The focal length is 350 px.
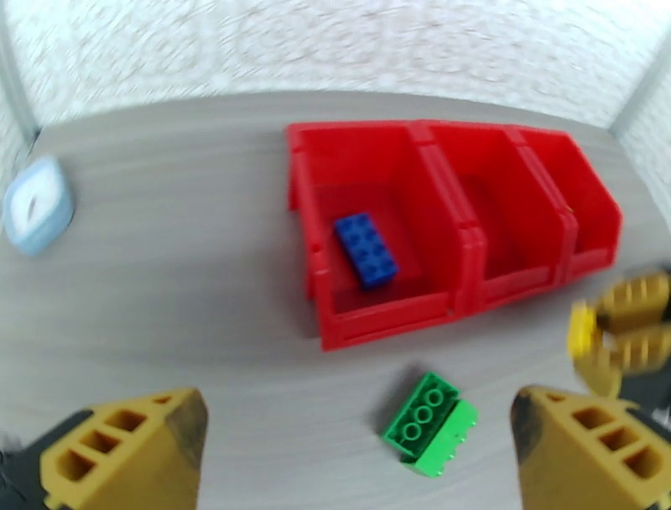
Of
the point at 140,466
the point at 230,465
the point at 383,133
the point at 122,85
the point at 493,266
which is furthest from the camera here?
the point at 122,85

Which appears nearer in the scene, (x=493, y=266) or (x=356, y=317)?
(x=356, y=317)

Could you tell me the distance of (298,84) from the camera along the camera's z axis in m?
0.46

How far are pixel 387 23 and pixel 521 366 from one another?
43.7cm

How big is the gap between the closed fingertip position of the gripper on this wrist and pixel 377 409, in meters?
0.18

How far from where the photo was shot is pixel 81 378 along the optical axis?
0.21 metres

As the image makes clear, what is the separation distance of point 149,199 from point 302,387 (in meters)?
0.24

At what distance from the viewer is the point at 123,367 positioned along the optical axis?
22.6cm

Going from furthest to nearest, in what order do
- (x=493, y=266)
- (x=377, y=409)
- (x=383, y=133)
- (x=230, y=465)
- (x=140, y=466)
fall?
(x=493, y=266) > (x=383, y=133) > (x=377, y=409) > (x=230, y=465) > (x=140, y=466)

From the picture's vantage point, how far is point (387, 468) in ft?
0.74

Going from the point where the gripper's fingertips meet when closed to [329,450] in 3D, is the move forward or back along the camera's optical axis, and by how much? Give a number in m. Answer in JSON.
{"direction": "forward", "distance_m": 0.138}

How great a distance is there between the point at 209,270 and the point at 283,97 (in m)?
0.26

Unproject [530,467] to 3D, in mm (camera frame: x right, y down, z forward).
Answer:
(51, 63, 73)

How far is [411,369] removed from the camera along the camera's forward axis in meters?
0.27

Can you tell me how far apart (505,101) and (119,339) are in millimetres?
652

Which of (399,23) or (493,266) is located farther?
(399,23)

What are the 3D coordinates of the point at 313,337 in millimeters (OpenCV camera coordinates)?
(-30, 74, 274)

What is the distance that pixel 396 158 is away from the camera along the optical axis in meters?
0.34

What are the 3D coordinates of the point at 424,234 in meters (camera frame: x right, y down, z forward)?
(0.065, -0.009, 0.306)

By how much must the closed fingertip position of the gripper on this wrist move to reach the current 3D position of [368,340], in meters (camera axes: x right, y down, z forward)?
(0.011, 0.022, 0.166)

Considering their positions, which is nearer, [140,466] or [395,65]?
[140,466]

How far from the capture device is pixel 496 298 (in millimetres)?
280

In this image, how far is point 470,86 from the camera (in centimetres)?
50.8

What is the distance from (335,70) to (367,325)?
36.6 centimetres

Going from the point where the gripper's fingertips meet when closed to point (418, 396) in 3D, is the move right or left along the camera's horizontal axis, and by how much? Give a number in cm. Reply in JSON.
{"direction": "right", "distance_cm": 5.0}

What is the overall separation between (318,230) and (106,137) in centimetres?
33.7

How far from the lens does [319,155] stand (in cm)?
31.6
